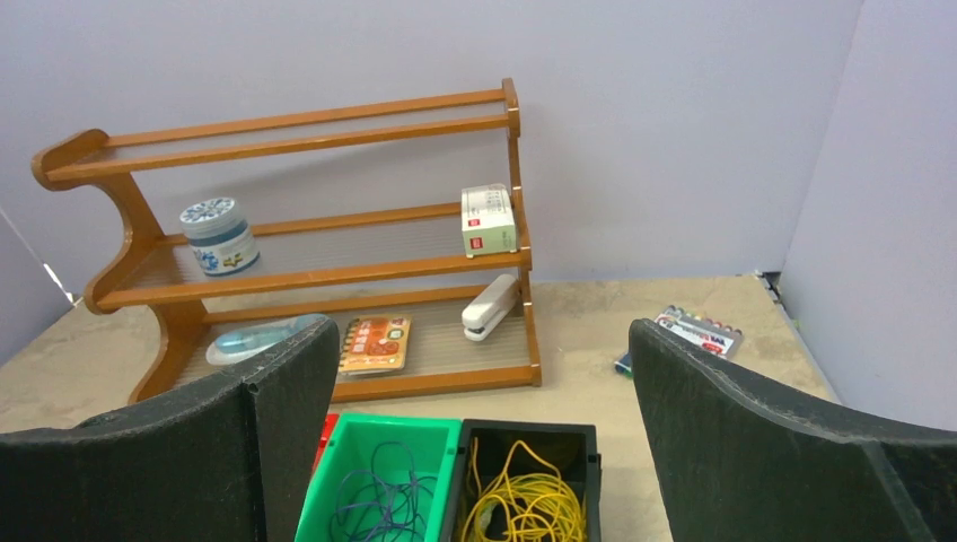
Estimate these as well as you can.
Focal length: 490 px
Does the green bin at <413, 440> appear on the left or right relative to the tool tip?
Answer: The answer is left.
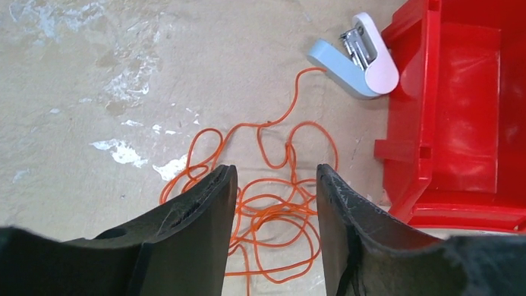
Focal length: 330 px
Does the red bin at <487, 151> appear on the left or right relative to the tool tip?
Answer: The answer is right.
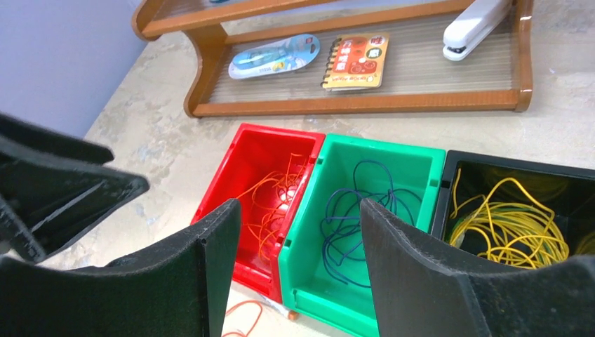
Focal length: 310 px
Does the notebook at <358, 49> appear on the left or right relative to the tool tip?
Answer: The answer is right.
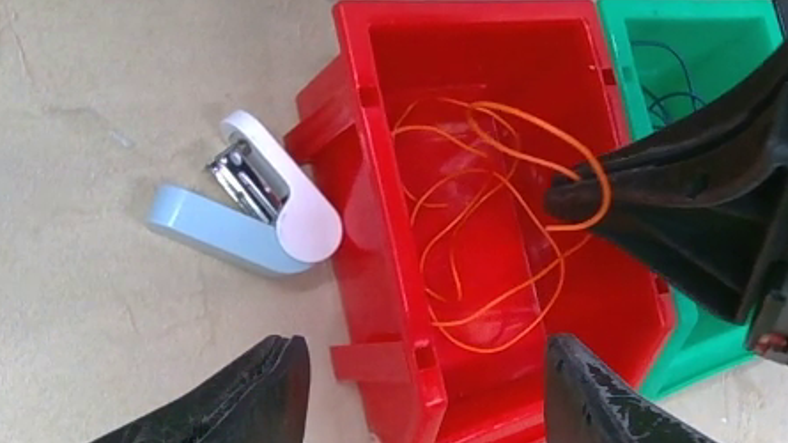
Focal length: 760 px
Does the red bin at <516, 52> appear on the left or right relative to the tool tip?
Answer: The answer is right.
